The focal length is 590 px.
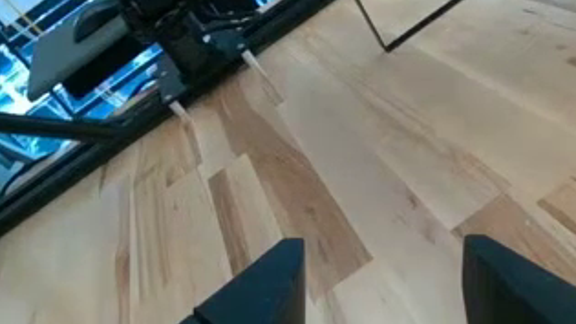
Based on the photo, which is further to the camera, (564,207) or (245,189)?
(245,189)

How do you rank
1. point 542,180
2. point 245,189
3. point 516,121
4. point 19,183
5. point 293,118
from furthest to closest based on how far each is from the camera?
point 19,183 → point 293,118 → point 245,189 → point 516,121 → point 542,180

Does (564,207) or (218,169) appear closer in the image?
(564,207)

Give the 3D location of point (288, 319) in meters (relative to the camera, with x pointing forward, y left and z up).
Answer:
(0.081, 0.000, -0.021)

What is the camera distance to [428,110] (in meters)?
0.43

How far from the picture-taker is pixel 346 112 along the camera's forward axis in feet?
1.65

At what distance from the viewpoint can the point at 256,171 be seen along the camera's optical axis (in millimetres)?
514

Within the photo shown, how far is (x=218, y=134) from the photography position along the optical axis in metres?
0.63

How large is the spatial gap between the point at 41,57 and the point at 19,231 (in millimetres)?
620

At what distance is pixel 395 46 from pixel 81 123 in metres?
0.41

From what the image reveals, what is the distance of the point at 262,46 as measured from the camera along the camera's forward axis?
756 mm

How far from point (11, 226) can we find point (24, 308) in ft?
0.77

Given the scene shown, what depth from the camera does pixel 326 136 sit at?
49.4 cm

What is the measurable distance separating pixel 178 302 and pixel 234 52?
0.39 meters

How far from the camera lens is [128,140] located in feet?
2.50

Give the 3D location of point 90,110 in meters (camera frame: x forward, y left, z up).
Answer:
(1.081, 0.348, 0.091)

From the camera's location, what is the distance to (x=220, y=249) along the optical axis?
453 millimetres

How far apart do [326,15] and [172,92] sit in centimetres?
21.0

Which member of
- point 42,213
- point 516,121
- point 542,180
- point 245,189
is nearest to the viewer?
point 542,180

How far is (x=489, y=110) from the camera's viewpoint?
39.3cm

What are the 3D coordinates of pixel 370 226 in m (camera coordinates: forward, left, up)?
(0.373, -0.053, -0.040)

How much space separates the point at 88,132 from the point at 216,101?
17.0 centimetres
